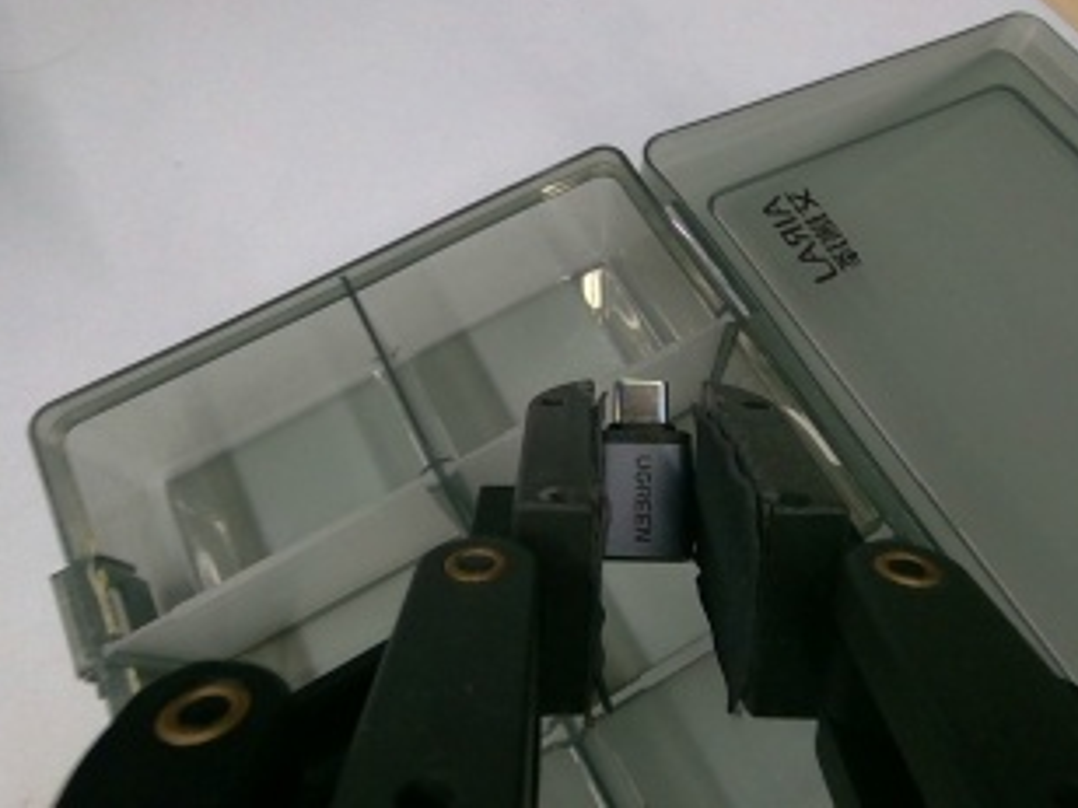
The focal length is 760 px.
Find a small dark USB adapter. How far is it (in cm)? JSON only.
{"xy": [645, 449], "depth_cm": 9.0}
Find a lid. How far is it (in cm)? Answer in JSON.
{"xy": [1016, 292], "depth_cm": 19.0}
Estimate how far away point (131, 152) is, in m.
0.223
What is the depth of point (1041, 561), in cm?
16.4
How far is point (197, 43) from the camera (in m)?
0.239
